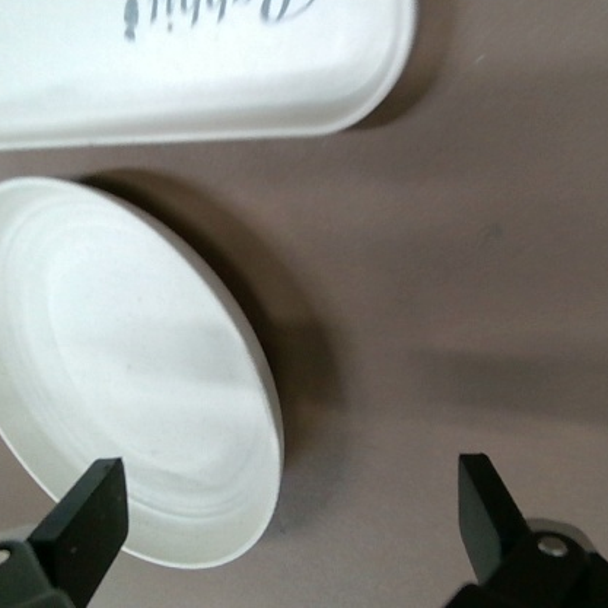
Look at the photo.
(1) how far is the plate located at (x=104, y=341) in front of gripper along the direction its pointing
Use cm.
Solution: 11.8 centimeters
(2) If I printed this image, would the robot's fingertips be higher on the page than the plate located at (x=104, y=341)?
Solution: no
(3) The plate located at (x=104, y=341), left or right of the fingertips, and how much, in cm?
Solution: left: 10.1 centimeters
